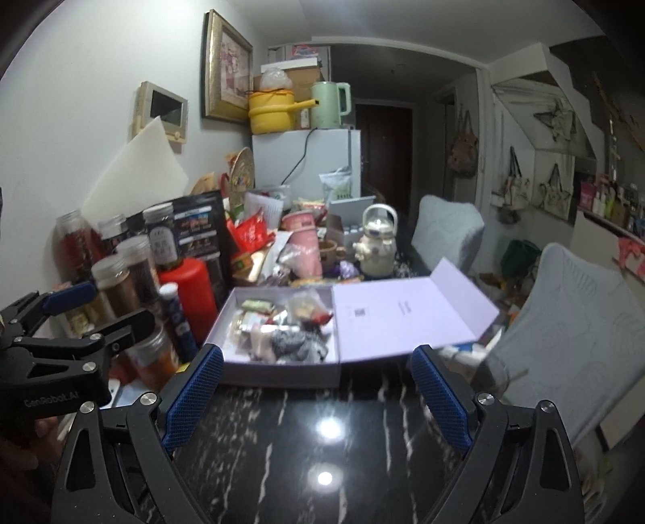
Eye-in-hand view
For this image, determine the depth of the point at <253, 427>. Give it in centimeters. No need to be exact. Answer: 30 centimeters
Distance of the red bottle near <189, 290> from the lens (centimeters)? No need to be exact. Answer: 40 centimeters
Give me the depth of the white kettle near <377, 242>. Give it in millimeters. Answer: 633 millimeters
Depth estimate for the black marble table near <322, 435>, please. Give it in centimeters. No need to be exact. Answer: 29 centimeters
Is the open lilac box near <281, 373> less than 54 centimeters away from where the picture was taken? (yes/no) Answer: yes
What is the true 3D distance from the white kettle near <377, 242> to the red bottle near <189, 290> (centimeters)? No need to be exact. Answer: 46 centimeters
